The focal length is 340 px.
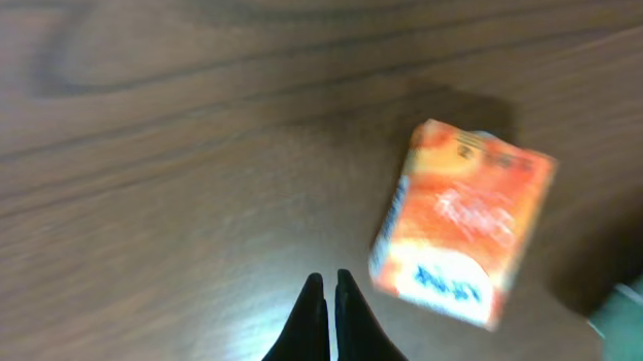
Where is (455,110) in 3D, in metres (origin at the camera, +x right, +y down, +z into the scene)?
(0.065, -0.034, 0.160)

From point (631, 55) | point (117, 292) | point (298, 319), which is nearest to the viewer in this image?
point (298, 319)

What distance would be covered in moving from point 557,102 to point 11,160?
0.914 feet

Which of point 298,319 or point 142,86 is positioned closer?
point 298,319

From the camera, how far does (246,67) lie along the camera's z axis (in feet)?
0.542

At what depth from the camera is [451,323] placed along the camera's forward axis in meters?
0.168

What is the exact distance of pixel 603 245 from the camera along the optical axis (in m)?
0.160

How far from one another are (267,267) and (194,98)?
0.307 feet

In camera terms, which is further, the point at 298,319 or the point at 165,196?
the point at 165,196

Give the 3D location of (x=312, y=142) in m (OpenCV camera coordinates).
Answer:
(-0.004, -0.019, 0.166)

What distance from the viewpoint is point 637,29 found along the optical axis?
0.152 metres

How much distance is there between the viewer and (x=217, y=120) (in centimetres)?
16.8

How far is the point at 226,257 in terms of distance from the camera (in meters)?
0.173

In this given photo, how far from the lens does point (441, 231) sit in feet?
0.441

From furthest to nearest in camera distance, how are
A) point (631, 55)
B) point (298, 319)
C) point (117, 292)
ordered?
point (117, 292) → point (631, 55) → point (298, 319)

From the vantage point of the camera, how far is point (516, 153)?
0.130 metres

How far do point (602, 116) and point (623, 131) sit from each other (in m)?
0.012

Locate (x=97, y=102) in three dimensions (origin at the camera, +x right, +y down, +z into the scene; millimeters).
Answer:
(-115, -40, 171)

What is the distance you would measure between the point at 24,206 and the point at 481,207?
227 mm

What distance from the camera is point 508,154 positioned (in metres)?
0.130

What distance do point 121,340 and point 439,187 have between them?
0.601ft
